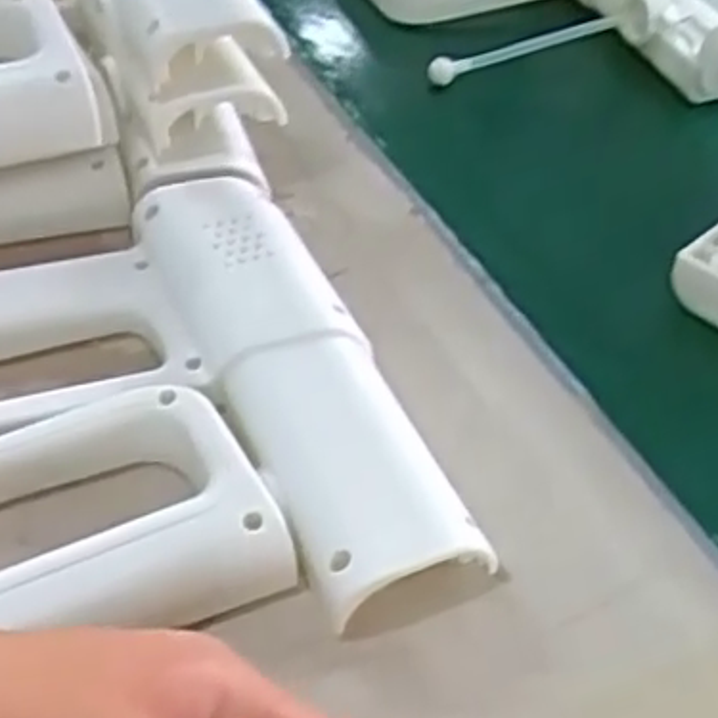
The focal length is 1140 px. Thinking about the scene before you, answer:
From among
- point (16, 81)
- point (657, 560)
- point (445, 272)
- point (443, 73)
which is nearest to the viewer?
point (657, 560)

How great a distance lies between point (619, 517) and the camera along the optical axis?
0.406 meters

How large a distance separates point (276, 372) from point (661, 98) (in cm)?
33.7

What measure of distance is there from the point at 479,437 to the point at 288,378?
0.075 metres

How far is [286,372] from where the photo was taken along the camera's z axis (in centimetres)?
41.7

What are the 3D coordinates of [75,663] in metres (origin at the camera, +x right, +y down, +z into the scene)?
(-0.065, 0.070, 0.261)

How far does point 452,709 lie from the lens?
0.359m

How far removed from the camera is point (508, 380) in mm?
445

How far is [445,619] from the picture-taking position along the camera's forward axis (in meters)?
0.382

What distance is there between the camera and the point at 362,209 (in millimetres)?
504

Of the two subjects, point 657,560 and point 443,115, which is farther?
point 443,115

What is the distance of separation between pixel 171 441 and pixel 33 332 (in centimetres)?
8.4

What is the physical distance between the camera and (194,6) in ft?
1.711

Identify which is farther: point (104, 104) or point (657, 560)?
point (104, 104)

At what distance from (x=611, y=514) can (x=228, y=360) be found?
0.487 feet

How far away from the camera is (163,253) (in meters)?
0.459

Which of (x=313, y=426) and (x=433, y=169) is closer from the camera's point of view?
(x=313, y=426)

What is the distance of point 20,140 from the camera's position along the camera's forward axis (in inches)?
17.47

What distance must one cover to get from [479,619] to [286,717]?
4.22 inches

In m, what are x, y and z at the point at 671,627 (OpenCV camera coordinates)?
(0.103, 0.089, 0.377)

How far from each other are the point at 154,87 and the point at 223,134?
0.037 m

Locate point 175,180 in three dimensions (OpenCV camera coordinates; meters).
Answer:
(-0.078, -0.076, 0.482)

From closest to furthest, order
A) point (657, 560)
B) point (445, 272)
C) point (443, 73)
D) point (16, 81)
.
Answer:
point (657, 560)
point (16, 81)
point (445, 272)
point (443, 73)
